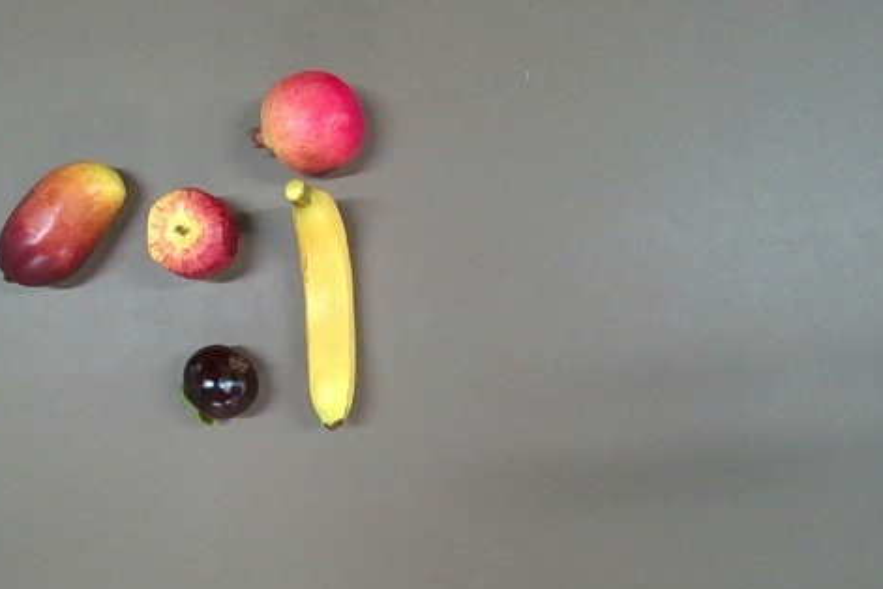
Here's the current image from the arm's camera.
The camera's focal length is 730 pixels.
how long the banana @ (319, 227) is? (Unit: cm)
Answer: Probably 18.1 centimeters.
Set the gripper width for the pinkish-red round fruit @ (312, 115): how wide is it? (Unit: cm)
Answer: Around 7.8 centimeters, I'd say.
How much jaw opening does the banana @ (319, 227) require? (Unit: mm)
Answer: The banana @ (319, 227): about 36 millimeters.
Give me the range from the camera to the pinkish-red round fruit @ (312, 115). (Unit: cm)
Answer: Estimated at 52.6 centimeters.
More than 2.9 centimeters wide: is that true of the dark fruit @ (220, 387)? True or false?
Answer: true
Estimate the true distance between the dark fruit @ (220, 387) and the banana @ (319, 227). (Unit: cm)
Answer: That's roughly 14.5 centimeters.
